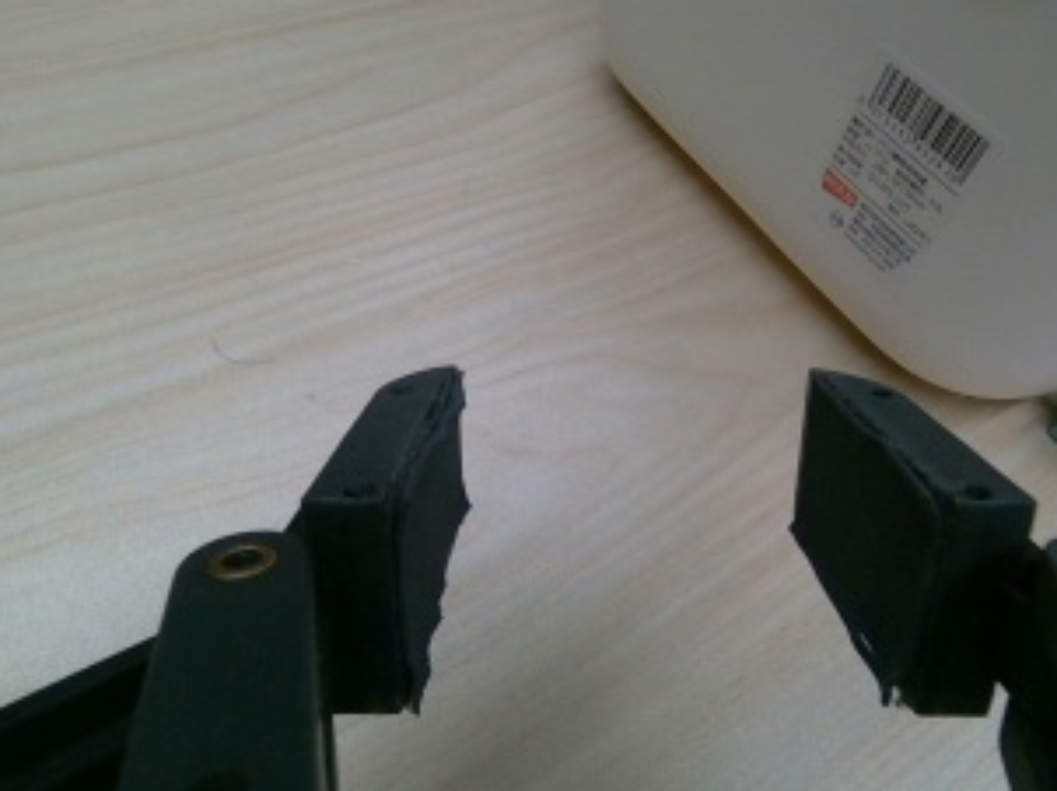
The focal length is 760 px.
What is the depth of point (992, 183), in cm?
13.1
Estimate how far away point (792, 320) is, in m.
0.187
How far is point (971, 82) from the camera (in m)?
0.125
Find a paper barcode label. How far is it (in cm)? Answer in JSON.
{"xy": [908, 155], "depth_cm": 14.1}
